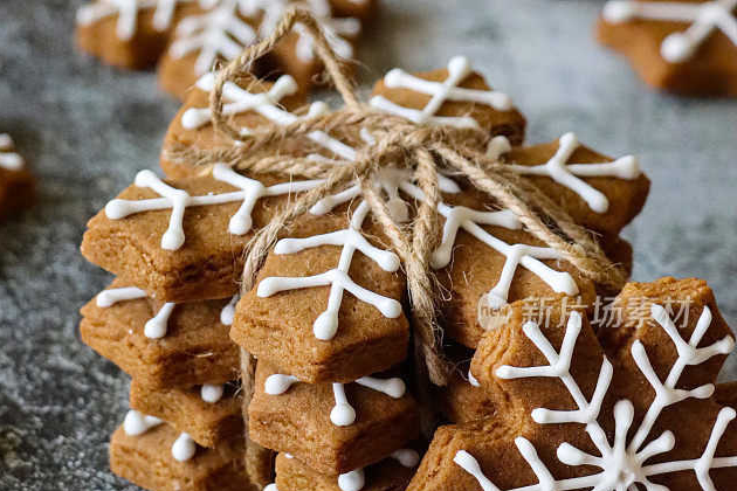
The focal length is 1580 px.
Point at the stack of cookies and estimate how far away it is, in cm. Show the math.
Location: (321, 315)
Edges: (138, 483), (522, 123)
Size in the image = sqrt((522 - 138)^2 + (483 - 123)^2) = 526 px
Real size: about 8.2 cm
Distance from the camera = focal length * real size / size in the image = 1580 * 8.2 / 526 = 24.6 cm
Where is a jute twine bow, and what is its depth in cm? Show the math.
Location: (365, 172)
Edges: (211, 102), (618, 288)
Size in the image = sqrt((618 - 211)^2 + (288 - 102)^2) = 447 px
Real size: about 7.1 cm
Distance from the camera = focal length * real size / size in the image = 1580 * 7.1 / 447 = 25.1 cm
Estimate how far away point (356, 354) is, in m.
0.229
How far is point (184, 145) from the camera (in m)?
0.264
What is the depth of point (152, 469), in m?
0.274
